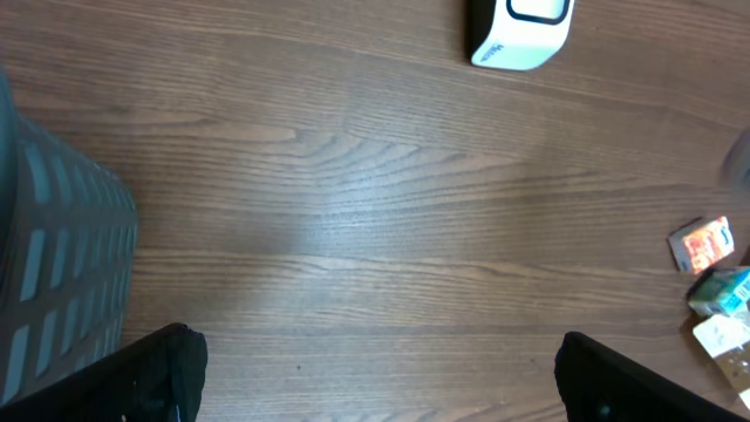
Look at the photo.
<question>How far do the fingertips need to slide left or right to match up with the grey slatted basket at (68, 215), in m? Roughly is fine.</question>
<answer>0.14 meters to the left</answer>
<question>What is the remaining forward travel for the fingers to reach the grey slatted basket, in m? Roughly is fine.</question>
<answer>about 0.09 meters</answer>
